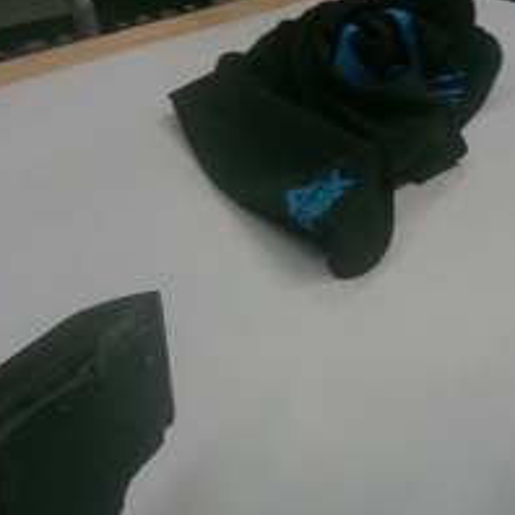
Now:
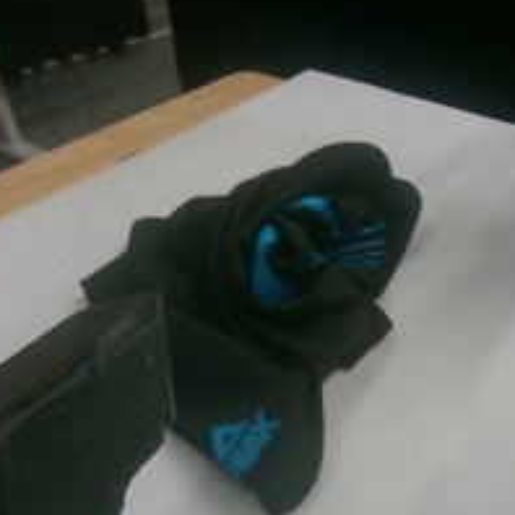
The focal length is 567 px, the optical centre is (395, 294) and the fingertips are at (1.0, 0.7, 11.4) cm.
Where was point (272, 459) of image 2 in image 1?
[343, 219]
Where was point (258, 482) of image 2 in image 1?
[327, 244]
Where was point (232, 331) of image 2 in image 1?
[312, 111]
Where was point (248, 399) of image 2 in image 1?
[323, 165]
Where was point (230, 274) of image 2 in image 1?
[314, 53]
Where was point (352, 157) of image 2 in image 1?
out of view
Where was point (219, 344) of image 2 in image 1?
[299, 115]
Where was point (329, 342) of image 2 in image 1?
[405, 133]
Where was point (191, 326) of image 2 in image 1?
[270, 102]
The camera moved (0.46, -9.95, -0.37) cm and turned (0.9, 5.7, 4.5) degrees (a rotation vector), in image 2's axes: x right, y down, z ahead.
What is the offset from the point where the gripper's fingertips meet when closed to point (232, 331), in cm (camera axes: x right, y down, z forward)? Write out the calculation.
In image 1: (312, 111)
Lens distortion: small
Corrected for the turn = (312, 111) rotated by (-0.9, -5.7, -4.5) degrees = (240, 126)
Disparity in y = 126 - 331 = -205 px
Pixels from centre = 126 - 294 = -168 px
Depth = (focal length * move down - pixels from centre * move ahead) / disparity = (567 * (-9.95) - (-168) * (-0.37)) / (-205) = (-5641.65 - 62.16) / (-205) = -5703.81 / (-205) = 27.8 cm
Right of the camera = (x - centre x) * depth / focal length = (232 - 395) * 27.8 / 567 = -8.0 cm
Down from the camera = (y - centre y) * depth / focal length = (331 - 294) * 27.8 / 567 = 1.8 cm
Offset = (right, down, depth) - fingertips = (-8.0, 1.8, 27.8) - (1.0, 0.7, 11.4) = (-9.0, 1.1, 16.4) cm
If I closed now, would that point be between the fingertips? no
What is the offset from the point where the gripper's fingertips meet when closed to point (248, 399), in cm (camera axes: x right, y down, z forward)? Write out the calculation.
In image 1: (323, 165)
Lens distortion: small
Corrected for the turn = (323, 165) rotated by (-0.9, -5.7, -4.5) degrees = (255, 180)
Disparity in y = 180 - 399 = -219 px
Pixels from centre = 180 - 294 = -114 px
Depth = (focal length * move down - pixels from centre * move ahead) / disparity = (567 * (-9.95) - (-114) * (-0.37)) / (-219) = (-5641.65 - 42.18) / (-219) = -5683.83 / (-219) = 26.0 cm
Right of the camera = (x - centre x) * depth / focal length = (248 - 395) * 26.0 / 567 = -6.7 cm
Down from the camera = (y - centre y) * depth / focal length = (399 - 294) * 26.0 / 567 = 4.8 cm
Offset = (right, down, depth) - fingertips = (-6.7, 4.8, 26.0) - (1.0, 0.7, 11.4) = (-7.7, 4.1, 14.6) cm
If I closed now, would that point be between the fingertips? no
